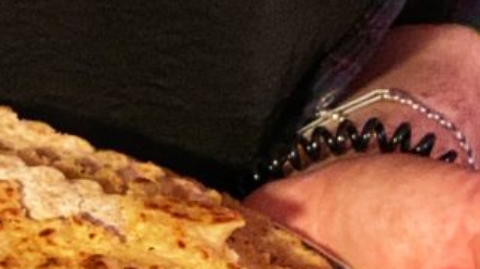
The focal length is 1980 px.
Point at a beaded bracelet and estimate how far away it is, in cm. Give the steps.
Position in the image: (364, 135)
Edge pixels: (256, 168), (458, 127)
Apparent span = √((458 − 256)² + (168 − 127)²) = 206 px
Actual span ≈ 5.8 cm
Depth = focal length × actual span / apparent span = 1980 × 5.8 / 206 = 55.7 cm
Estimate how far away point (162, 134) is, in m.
0.547
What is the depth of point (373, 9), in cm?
54.6
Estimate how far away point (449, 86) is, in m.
0.570
